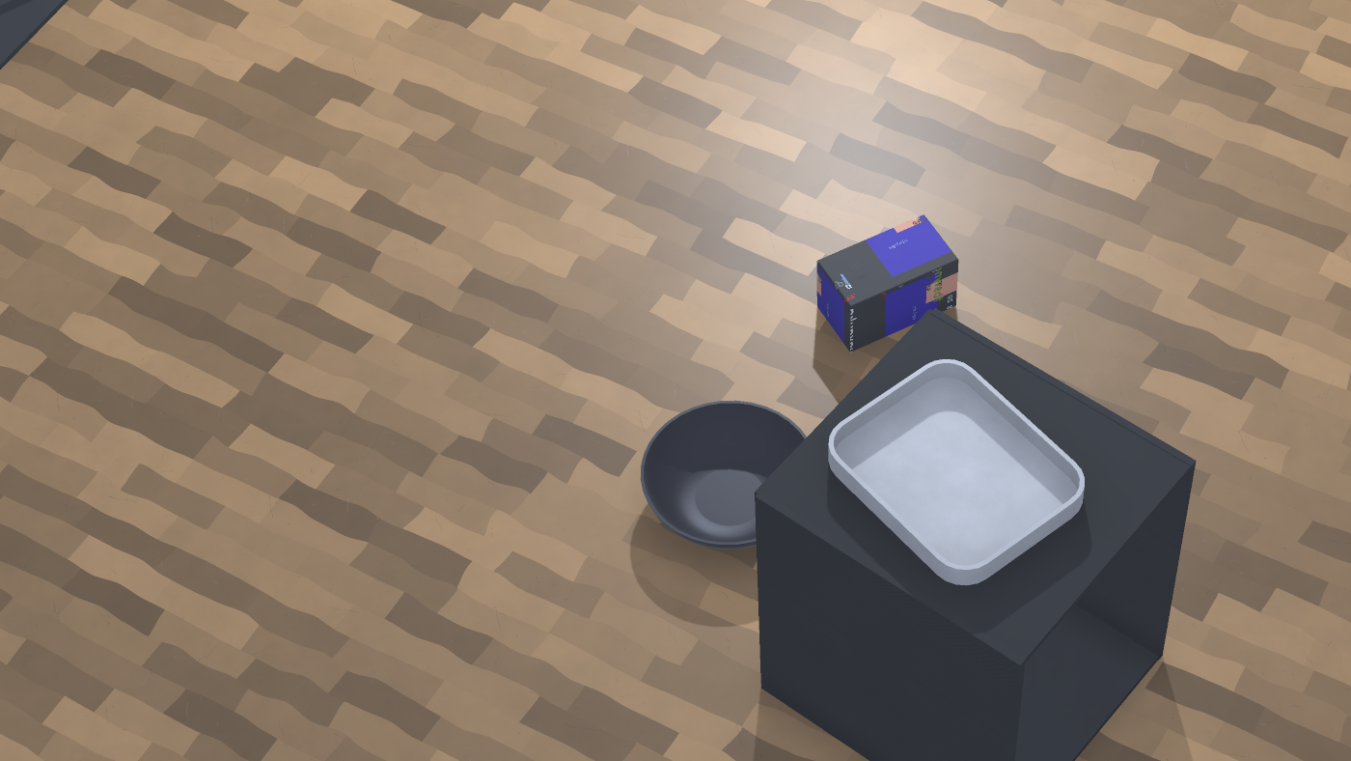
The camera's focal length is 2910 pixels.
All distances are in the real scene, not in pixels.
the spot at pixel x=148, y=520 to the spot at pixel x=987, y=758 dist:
0.87 meters
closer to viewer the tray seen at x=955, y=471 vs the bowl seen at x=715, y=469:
The tray
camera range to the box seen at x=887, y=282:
2.88 meters
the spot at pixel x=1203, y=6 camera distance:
3.19 meters
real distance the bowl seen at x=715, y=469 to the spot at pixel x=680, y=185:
0.37 meters
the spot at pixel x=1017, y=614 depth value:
2.36 meters
